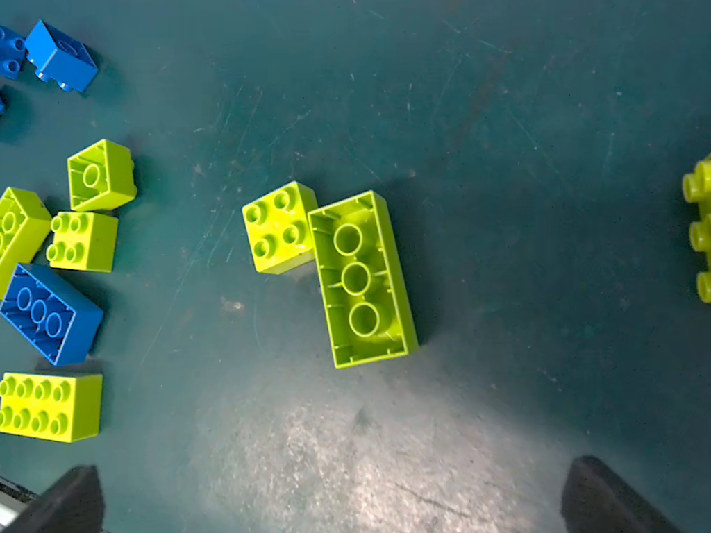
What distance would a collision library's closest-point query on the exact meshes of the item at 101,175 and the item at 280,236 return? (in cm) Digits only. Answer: 8.8
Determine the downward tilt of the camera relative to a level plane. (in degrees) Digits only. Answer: 70
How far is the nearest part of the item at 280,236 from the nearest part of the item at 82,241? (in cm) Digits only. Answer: 10.0
